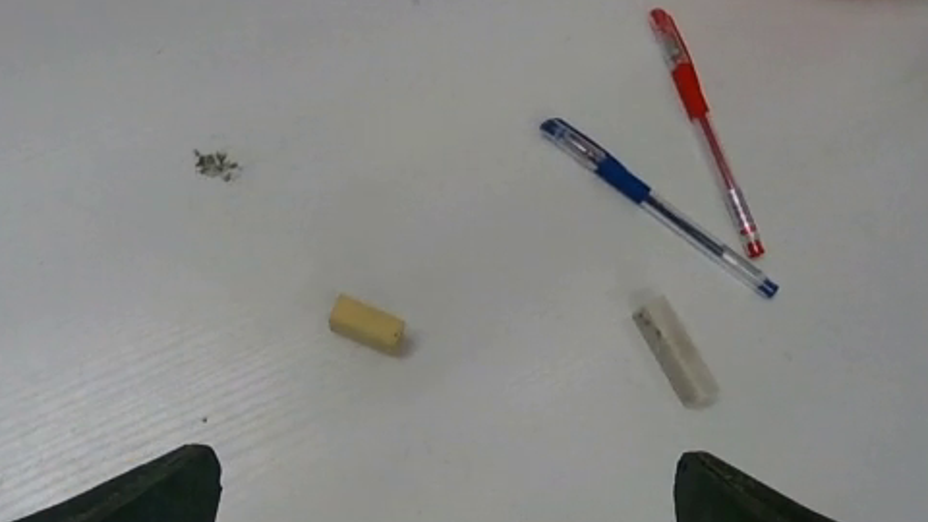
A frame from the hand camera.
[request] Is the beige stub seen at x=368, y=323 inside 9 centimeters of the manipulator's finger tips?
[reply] No.
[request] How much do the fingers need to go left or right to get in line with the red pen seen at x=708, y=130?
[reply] Right: 13.2 centimeters.
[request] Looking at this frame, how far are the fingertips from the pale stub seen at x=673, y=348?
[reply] 23.6 centimeters.
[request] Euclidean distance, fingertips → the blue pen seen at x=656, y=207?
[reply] 28.3 centimeters.
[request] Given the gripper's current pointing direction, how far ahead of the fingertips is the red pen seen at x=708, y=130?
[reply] 27.9 centimeters.
